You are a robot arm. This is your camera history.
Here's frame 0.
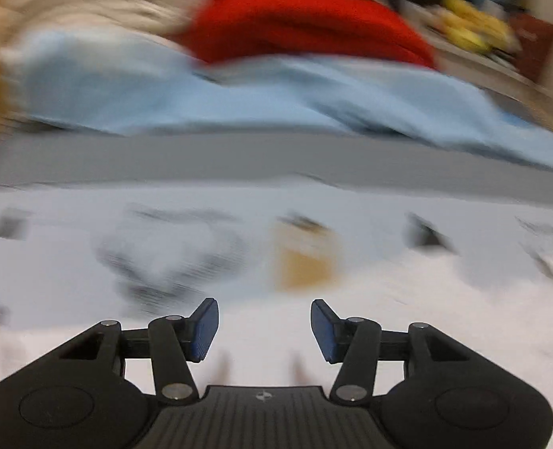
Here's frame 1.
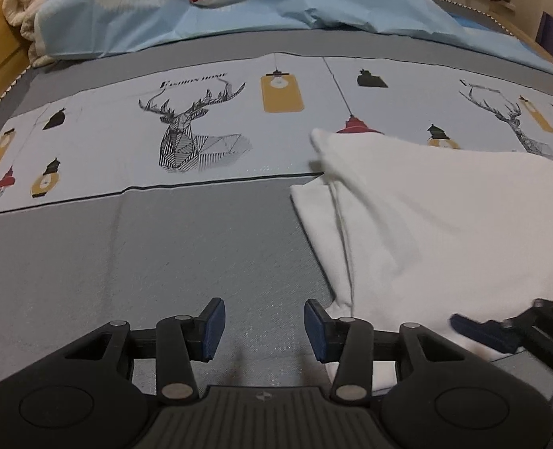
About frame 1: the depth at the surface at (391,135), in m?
It's 0.393 m away.

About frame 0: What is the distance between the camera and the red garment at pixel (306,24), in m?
Its depth is about 0.468 m.

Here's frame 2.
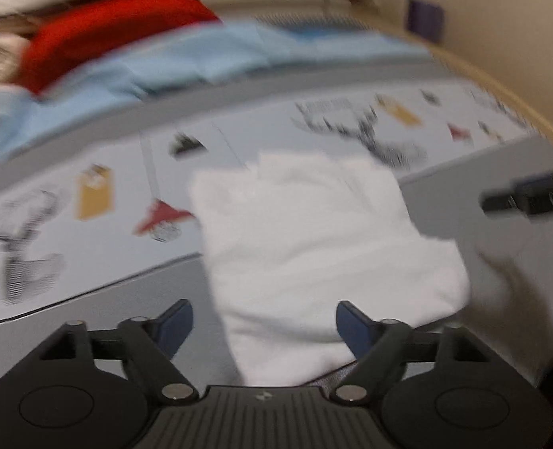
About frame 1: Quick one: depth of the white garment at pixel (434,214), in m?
About 0.302 m.

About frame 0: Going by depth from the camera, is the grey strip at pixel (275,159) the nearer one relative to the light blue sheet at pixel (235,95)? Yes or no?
Yes

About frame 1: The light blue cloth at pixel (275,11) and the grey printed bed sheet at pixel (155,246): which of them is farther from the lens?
It would be the light blue cloth.

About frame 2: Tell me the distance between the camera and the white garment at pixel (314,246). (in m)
0.298 m or so.

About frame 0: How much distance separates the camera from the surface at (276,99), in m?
The camera is 0.533 m from the surface at (276,99).

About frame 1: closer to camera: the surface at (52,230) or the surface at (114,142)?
It's the surface at (52,230).

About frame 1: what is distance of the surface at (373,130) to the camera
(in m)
Roughly 0.394 m.

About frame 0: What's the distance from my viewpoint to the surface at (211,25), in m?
Maybe 0.465 m.

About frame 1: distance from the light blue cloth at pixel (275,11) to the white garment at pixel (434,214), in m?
Close to 0.624 m.

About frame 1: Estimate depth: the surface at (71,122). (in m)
The camera is 0.439 m from the surface at (71,122).

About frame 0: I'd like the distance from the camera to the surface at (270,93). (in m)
0.538 m or so.

